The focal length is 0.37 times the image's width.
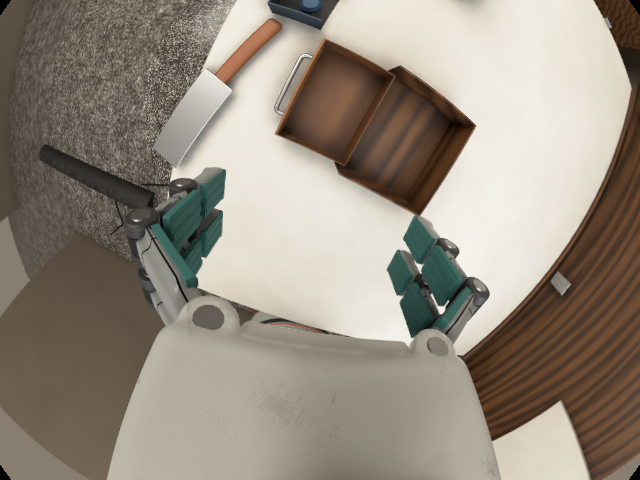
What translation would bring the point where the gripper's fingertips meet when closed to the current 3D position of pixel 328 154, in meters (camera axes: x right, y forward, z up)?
(0.017, 0.213, 0.127)

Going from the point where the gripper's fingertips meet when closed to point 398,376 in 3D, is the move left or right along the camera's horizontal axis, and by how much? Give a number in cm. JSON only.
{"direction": "right", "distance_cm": 2.1}

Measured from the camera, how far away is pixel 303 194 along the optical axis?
43.1cm

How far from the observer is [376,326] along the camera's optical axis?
2.117 ft

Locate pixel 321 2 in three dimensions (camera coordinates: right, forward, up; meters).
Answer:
(0.002, 0.238, 0.378)

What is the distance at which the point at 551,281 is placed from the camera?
24.44 inches

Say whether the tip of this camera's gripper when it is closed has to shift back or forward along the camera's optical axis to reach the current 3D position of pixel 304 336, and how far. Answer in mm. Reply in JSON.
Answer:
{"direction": "back", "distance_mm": 93}

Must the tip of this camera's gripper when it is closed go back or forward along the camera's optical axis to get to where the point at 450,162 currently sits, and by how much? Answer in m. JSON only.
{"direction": "forward", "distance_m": 0.180}

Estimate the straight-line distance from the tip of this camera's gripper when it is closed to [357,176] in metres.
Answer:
0.253

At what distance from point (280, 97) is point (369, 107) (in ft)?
0.475

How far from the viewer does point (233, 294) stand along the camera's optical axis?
0.562 metres

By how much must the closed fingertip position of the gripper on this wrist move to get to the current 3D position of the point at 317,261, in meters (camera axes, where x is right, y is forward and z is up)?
(-0.003, 0.364, -0.057)

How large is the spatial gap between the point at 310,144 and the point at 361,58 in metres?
0.164

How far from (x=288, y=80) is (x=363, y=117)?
137 mm

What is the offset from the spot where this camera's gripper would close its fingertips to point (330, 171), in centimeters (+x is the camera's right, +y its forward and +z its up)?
(2.2, 26.1, 11.2)

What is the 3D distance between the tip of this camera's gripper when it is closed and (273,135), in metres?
0.290

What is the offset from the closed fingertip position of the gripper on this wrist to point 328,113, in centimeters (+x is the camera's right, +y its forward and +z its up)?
(1.7, 20.2, 19.9)

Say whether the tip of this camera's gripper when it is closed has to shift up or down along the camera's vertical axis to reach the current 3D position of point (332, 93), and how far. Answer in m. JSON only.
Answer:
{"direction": "up", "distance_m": 0.228}

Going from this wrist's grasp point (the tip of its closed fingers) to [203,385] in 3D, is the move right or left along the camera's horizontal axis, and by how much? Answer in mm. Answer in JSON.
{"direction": "left", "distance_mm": 18}

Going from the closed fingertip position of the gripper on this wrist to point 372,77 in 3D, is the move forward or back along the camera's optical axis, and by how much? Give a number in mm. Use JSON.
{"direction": "forward", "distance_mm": 168}
